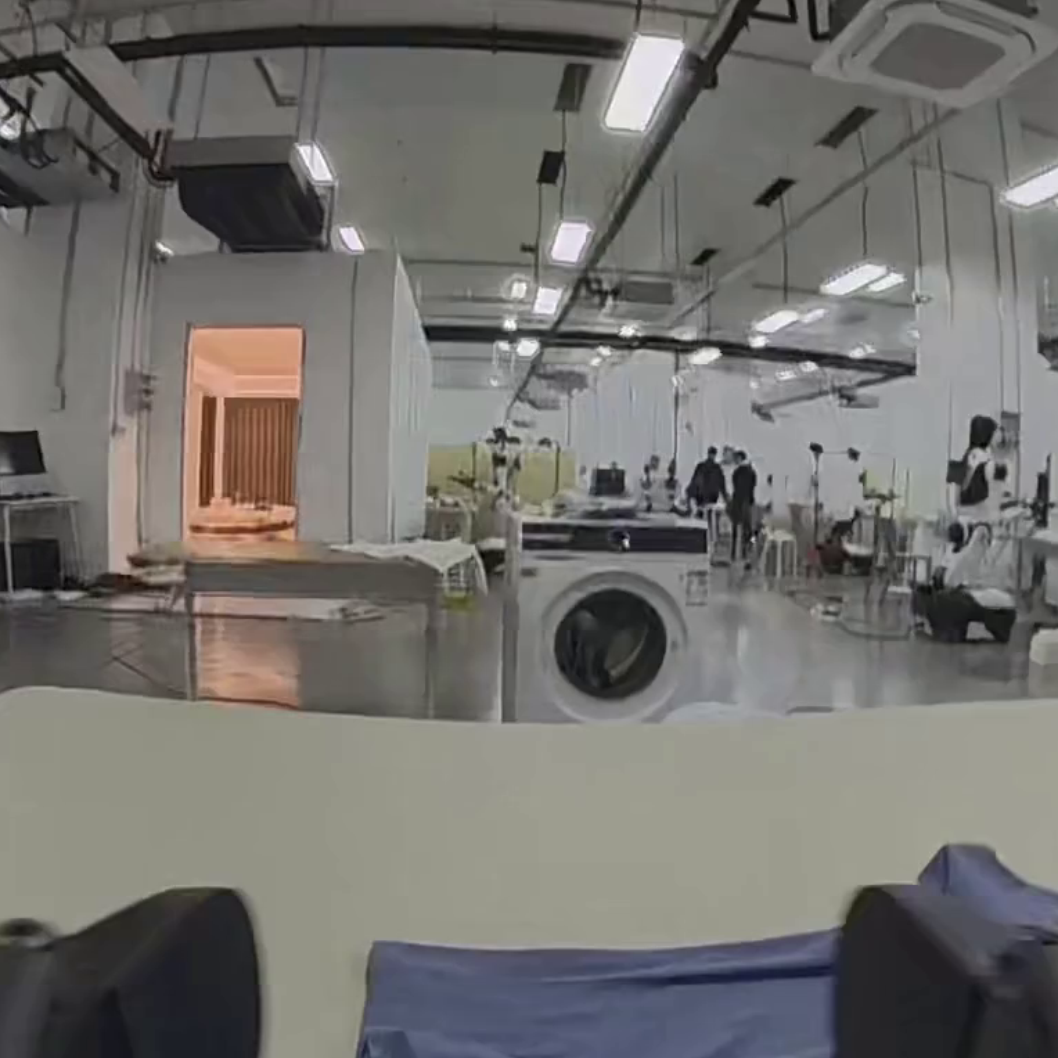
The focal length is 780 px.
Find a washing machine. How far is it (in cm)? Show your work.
Pixel: (610, 604)
Endpoints: (517, 613), (698, 626)
Span in the image = sqrt((698 - 517)**2 + (626 - 613)**2) = 181 px
True span ~ 56.4 cm
Distance = focal length * true span / span in the image = 780 * 56.4 / 181 = 243.0 cm
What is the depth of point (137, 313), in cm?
642.7
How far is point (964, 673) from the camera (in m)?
4.058
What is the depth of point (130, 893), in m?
0.602
